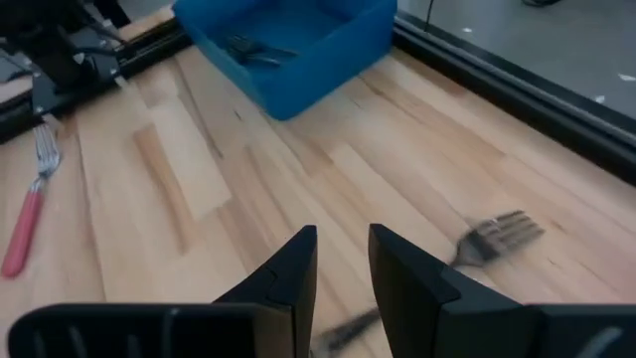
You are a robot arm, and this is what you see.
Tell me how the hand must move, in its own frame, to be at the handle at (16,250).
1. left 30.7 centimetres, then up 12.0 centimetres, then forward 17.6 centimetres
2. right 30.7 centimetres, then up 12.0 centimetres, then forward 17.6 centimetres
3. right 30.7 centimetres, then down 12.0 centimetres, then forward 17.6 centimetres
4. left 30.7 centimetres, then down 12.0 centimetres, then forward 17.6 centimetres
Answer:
4.
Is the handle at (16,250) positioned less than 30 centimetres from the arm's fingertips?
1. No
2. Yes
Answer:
1.
